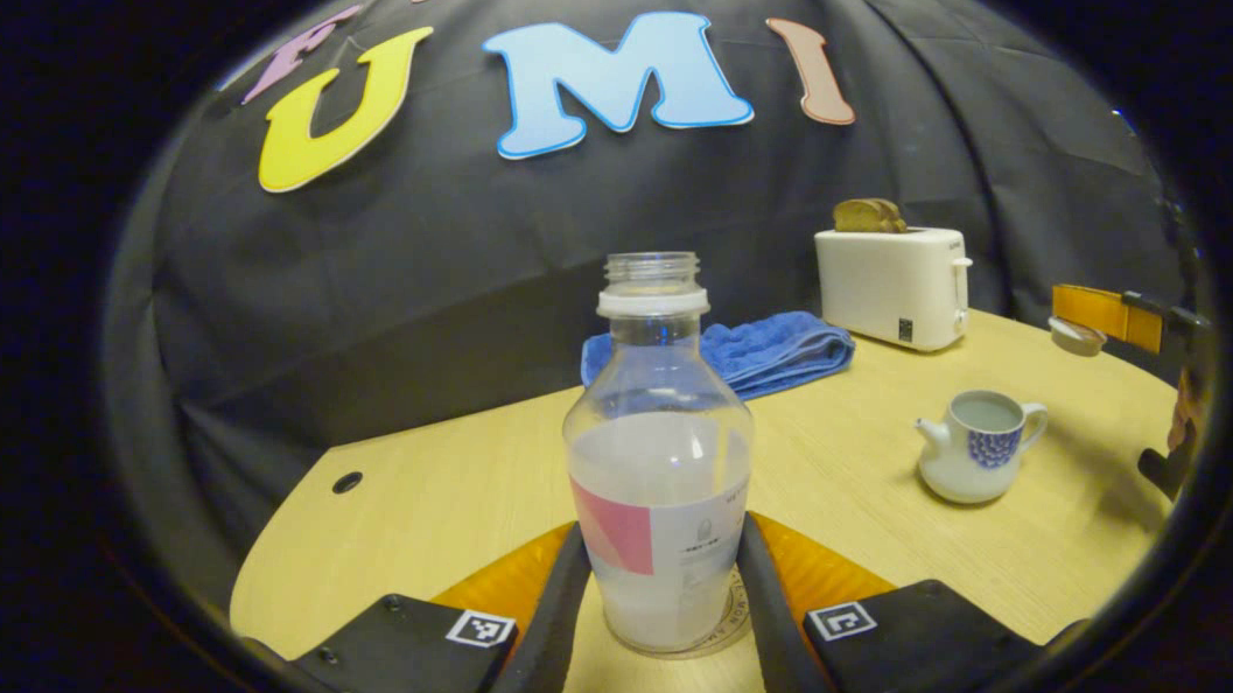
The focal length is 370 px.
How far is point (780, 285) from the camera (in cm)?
56.2
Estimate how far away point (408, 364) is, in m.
0.48
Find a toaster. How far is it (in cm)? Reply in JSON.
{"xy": [891, 272], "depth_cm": 40.6}
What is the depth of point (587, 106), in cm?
41.2
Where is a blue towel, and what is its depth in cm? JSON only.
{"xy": [782, 350], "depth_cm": 42.4}
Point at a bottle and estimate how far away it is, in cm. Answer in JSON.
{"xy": [658, 426], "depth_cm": 9.4}
